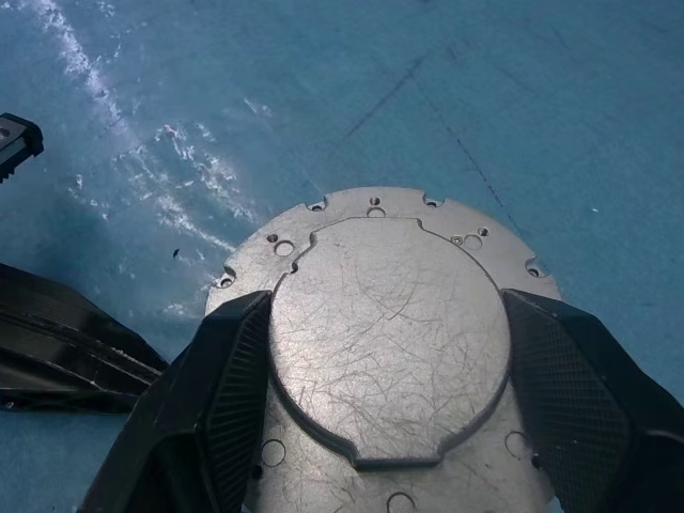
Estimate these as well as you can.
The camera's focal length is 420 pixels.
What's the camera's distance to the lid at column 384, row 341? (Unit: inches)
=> That's 3.6in.
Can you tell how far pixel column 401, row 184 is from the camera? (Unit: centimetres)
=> Depth: 16.8cm.
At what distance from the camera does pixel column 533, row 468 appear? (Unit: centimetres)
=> Estimated at 8.2cm.
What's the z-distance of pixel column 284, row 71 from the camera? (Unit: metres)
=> Depth: 0.191m.
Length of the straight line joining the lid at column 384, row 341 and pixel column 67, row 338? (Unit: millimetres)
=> That's roughly 76mm.
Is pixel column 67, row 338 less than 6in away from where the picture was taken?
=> yes
